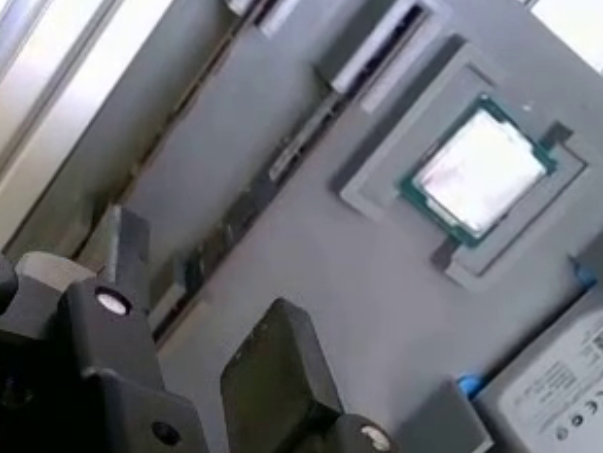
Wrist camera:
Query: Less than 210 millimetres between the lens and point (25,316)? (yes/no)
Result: yes
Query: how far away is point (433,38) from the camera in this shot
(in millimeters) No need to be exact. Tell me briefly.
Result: The depth of point (433,38) is 255 millimetres.
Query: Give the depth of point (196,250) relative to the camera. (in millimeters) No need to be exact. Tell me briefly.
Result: In camera coordinates, point (196,250) has a depth of 271 millimetres.
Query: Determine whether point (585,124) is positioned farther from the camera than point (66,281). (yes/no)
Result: yes
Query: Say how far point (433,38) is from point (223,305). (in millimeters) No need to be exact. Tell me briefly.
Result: A string stretched from point (433,38) to point (223,305) would measure 108 millimetres.
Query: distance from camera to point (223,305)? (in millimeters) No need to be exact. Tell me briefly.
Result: Point (223,305) lies at roughly 282 millimetres from the camera.
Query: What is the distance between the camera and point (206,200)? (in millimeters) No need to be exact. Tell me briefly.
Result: Measured from the camera, point (206,200) is 265 millimetres away.
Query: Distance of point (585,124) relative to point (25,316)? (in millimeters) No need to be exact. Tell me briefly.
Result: In the real scene, point (25,316) and point (585,124) are separated by 217 millimetres, point to point.
